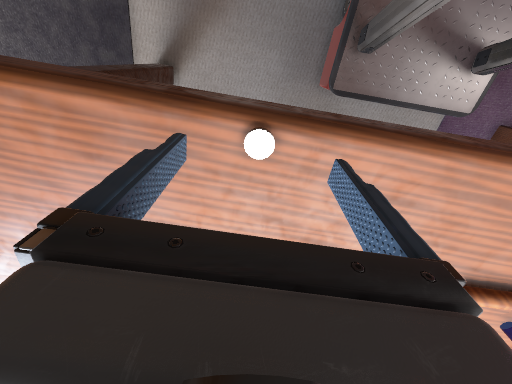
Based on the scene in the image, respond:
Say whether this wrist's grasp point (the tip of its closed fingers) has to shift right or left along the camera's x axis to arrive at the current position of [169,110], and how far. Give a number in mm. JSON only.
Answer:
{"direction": "left", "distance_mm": 90}

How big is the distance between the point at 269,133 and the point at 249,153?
29 millimetres

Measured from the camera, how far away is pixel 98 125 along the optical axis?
240 millimetres

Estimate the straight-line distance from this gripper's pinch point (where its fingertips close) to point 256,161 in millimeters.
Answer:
50

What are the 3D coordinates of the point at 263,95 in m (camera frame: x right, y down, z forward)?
(0.031, -0.401, 0.969)

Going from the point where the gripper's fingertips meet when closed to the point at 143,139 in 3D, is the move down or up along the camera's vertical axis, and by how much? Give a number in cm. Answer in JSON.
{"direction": "up", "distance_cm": 2.7}

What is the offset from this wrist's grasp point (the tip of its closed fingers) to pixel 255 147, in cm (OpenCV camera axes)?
(-0.4, -1.7, 3.4)

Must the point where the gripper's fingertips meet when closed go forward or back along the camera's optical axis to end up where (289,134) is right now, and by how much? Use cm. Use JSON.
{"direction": "forward", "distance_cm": 3.4}

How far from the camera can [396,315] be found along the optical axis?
2.40 inches

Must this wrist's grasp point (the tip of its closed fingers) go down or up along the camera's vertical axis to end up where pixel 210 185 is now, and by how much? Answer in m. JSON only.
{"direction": "down", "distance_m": 0.021}

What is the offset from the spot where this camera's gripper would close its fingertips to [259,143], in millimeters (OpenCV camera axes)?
(0, -21, 31)

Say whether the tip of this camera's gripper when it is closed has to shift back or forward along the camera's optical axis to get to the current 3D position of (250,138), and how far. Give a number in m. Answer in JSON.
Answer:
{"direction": "forward", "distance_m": 0.029}

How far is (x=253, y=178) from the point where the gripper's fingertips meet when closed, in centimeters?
6.2

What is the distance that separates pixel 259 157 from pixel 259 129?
0.029 meters

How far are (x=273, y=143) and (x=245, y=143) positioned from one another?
0.029 m

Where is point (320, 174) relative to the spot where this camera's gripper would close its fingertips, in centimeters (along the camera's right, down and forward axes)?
(6.9, 0.9, 5.6)

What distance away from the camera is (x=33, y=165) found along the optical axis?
0.868 feet

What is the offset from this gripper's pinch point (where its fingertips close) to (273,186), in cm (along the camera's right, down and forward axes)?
(1.7, 2.3, 6.5)

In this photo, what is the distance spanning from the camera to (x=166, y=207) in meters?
0.289

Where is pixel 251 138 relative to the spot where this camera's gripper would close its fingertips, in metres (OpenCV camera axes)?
(-0.008, -0.025, 0.029)
